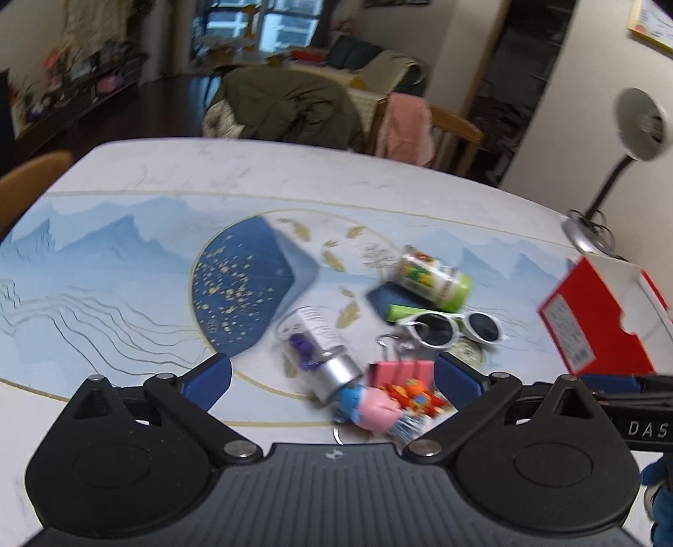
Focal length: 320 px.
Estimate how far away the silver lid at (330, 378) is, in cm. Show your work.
Actual size ≈ 3.6 cm
Edge pixels: (313, 391), (353, 361)
Apparent size = sqrt((353 - 313)^2 + (391 - 361)^2) = 50 px
Distance = focal length * actual size / apparent size = 320 * 3.6 / 50 = 23.0 cm
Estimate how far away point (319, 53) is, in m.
3.365
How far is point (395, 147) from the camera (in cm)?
105.8
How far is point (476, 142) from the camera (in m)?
1.040
